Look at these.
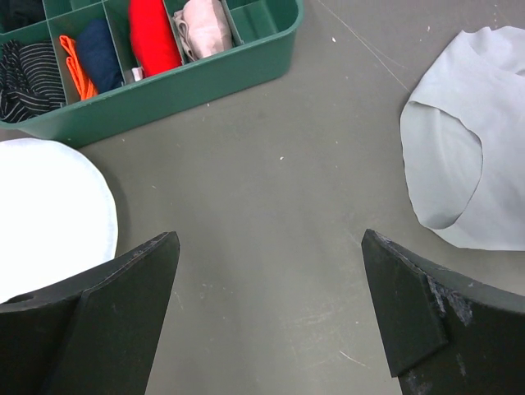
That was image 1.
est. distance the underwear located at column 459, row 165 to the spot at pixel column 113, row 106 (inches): 14.1
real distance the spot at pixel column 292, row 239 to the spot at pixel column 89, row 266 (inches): 8.2
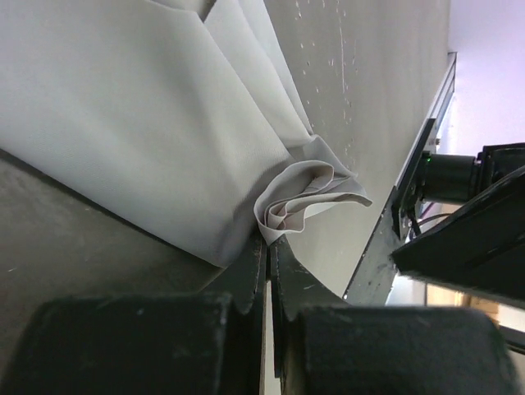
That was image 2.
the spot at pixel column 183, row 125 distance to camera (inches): 4.2
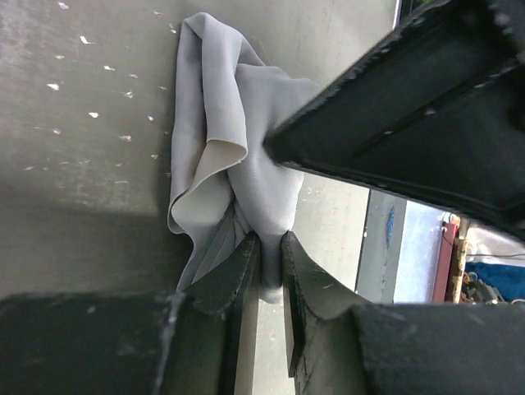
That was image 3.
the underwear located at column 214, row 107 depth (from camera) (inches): 4.3
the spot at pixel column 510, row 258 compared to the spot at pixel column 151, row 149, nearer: spot at pixel column 151, row 149
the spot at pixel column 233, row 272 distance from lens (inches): 3.7
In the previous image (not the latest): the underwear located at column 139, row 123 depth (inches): 3.7
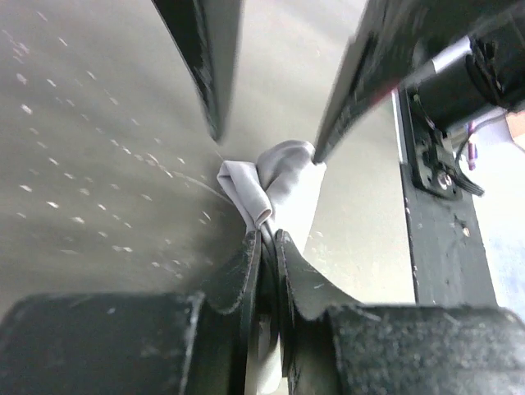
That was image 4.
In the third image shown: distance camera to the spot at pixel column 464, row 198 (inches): 3.8
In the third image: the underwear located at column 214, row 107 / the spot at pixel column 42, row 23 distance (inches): 2.0
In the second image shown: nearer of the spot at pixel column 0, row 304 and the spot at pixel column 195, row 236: spot at pixel column 0, row 304
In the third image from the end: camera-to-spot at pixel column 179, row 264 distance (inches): 4.6
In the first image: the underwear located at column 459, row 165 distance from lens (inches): 13.5
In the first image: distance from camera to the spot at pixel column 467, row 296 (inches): 2.9
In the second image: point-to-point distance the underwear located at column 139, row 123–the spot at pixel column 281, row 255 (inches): 2.4
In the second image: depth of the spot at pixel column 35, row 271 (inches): 3.1
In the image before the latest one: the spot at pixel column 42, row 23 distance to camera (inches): 3.2
